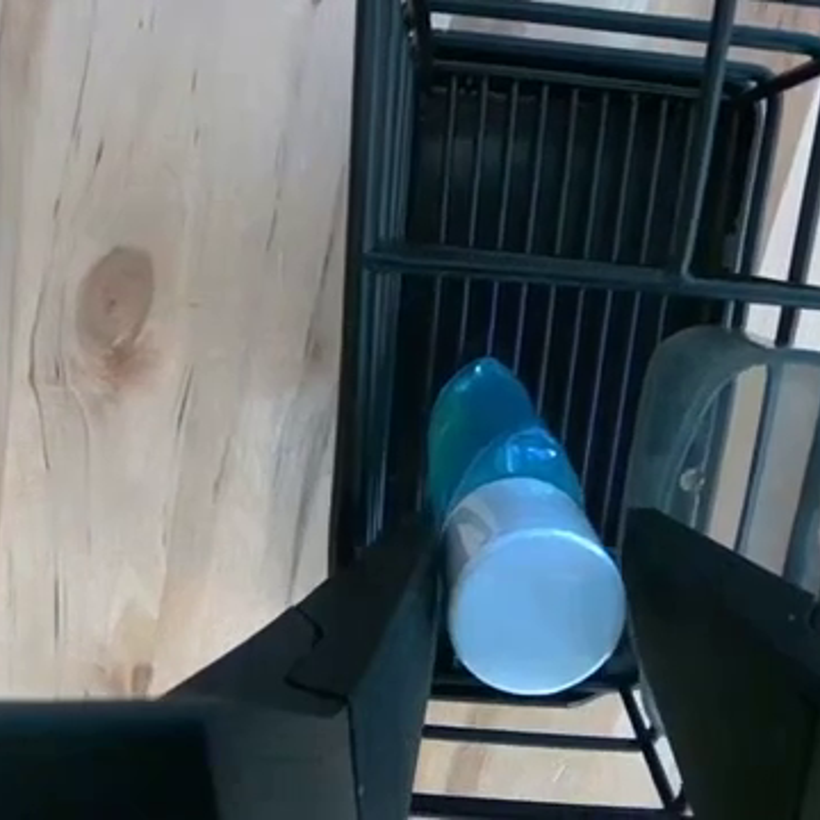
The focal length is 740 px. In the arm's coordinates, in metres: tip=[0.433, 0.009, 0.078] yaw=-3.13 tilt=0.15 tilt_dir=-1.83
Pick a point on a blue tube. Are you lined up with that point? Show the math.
Blue tube: pixel (504, 536)
Going straight down, the gripper lands at: (544, 533)
Gap right in the image ≈ -0.008 m
Gap up in the image ≈ 0.008 m
Image right, in the arm's axes = (cos(yaw), sin(yaw)) = (cos(-3.13), sin(-3.13)) = (-1.000, -0.012)
Image up, in the arm's axes = (-sin(yaw), cos(yaw)) = (0.012, -1.000)
Move = gap right × image right + gap up × image up = -0.008 × (-1.000, -0.012) + 0.008 × (0.012, -1.000) = (0.008, -0.008) m
Target = tip + move = (0.433, 0.009) + (0.008, -0.008) = (0.441, 0.001) m
Distance to move = √(0.008² + (-0.008)²) = 0.011 m
Lined up (within 0.02 m)? 0.011 < 0.02, so yes
